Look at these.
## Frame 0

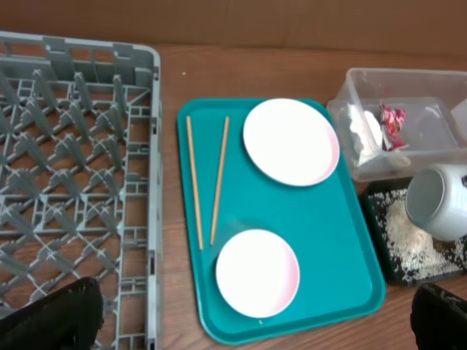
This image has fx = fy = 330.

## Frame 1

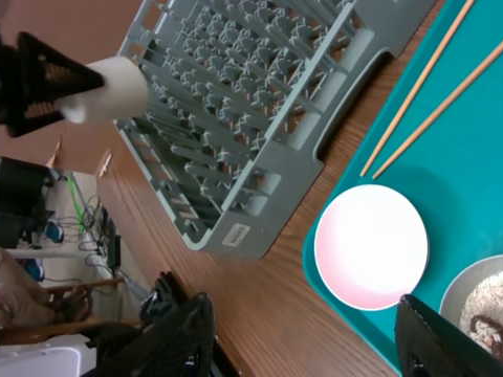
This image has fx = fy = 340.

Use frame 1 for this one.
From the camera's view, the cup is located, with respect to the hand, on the left.
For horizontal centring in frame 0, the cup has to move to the left.
